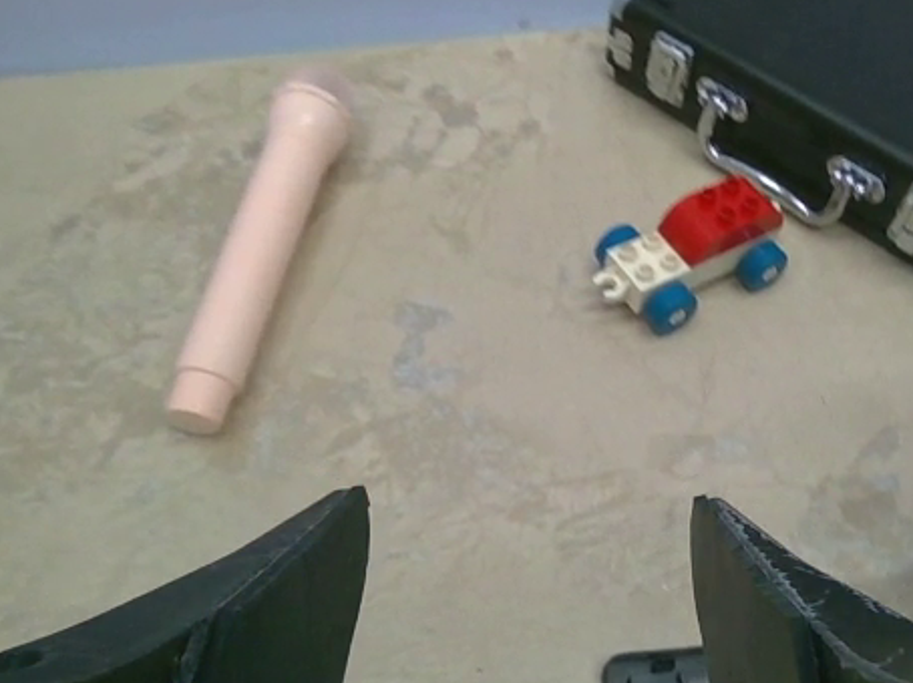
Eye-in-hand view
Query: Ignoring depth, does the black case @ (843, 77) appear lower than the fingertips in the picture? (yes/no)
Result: No.
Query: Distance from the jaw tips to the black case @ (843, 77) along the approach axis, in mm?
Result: 358 mm ahead.
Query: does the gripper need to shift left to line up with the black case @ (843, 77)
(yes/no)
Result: no
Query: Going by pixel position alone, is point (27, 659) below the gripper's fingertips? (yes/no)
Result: Yes.
